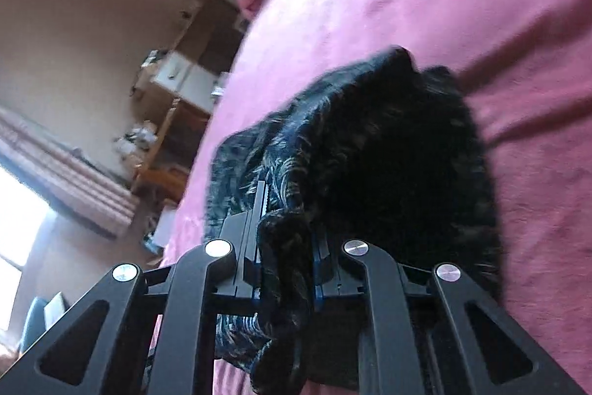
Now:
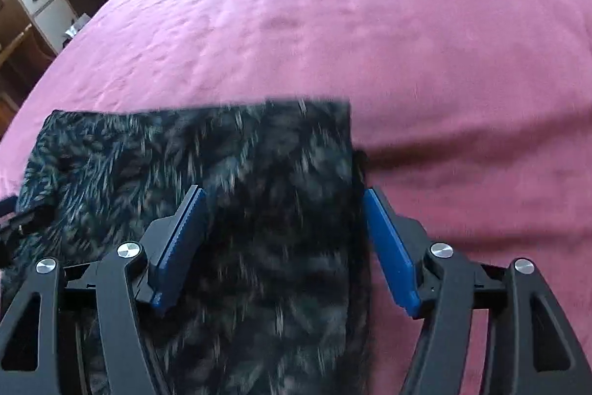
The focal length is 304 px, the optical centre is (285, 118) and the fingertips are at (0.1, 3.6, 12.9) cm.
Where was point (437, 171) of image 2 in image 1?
[526, 66]
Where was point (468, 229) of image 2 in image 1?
[561, 107]
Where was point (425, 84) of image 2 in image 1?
out of view
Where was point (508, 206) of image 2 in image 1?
[591, 72]
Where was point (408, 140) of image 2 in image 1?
[492, 50]
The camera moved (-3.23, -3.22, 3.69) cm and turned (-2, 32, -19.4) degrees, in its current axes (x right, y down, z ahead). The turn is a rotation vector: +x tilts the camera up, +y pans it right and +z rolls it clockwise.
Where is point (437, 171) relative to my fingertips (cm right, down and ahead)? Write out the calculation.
In image 1: (526, 66)
Lens distortion: too large to triangulate
Depth ≈ 14.7 cm
Right of the camera ≈ 8.2 cm
Down from the camera ≈ 2.9 cm
From the fingertips = (right, down, depth) - fingertips = (8.2, 2.9, 14.7) - (0.1, 3.6, 12.9) = (8.1, -0.7, 1.8) cm
Would the fingertips close on that exact spot? no
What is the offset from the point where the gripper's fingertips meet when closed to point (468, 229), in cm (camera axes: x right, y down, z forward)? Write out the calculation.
In image 1: (561, 107)
Lens distortion: too large to triangulate
Depth ≈ 12.1 cm
Right of the camera ≈ 8.9 cm
Down from the camera ≈ 5.4 cm
From the fingertips = (right, down, depth) - fingertips = (8.9, 5.4, 12.1) - (0.1, 3.6, 12.9) = (8.8, 1.8, -0.8) cm
Would the fingertips close on that exact spot? no
